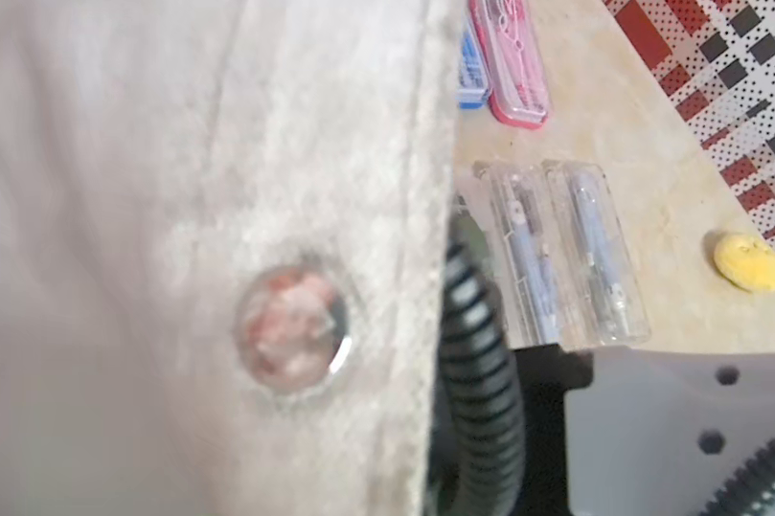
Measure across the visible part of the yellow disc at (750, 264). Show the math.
Real size ~ 6.3 cm
Opposite edges: (722, 236), (774, 289)
Size in pixels = sqrt((774 - 722)**2 + (289 - 236)**2) = 74 px
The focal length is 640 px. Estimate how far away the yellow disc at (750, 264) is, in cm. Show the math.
Depth = focal length * real size / size in pixels = 640 * 6.3 / 74 = 54.5 cm
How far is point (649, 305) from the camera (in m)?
0.508
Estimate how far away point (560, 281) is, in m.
0.462
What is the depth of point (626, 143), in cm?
56.6
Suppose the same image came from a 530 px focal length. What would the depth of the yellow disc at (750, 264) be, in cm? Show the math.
Depth = focal length * real size / size in pixels = 530 * 6.3 / 74 = 45.1 cm
